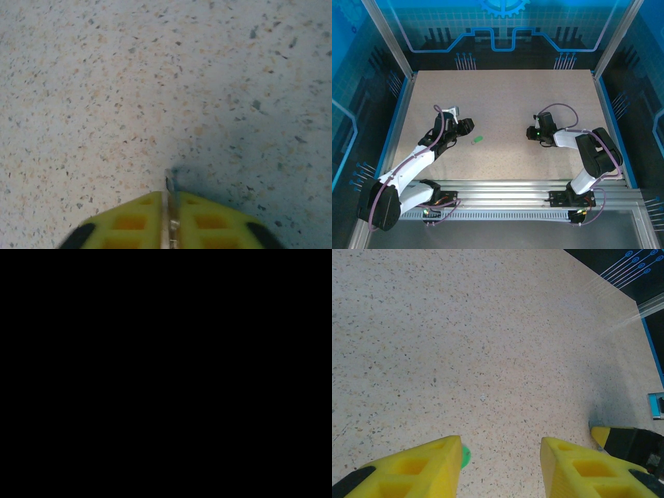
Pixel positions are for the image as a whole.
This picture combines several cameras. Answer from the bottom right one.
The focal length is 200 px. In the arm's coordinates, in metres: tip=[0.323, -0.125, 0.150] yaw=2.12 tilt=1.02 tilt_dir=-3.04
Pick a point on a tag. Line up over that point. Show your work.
Tag: at (466, 455)
Spot straight below the gripper: (420, 452)
Offset right in the image ≈ 0.048 m
Offset up in the image ≈ -0.002 m
Image right, in the arm's axes = (cos(yaw), sin(yaw)) = (cos(2.12), sin(2.12)) = (-0.522, 0.853)
Image up, in the arm's axes = (-sin(yaw), cos(yaw)) = (-0.853, -0.522)
Move = offset right * image right + offset up * image up = 0.048 * (-0.522, 0.853) + (-0.002) * (-0.853, -0.522) = (-0.023, 0.042) m
New position = tip + move = (0.323, -0.125) + (-0.023, 0.042) = (0.300, -0.083) m
Length of the move = sqrt((-0.023)^2 + 0.042^2) = 0.048 m
Lined up before moving (within 0.02 m)? 0.048 >= 0.02, so no
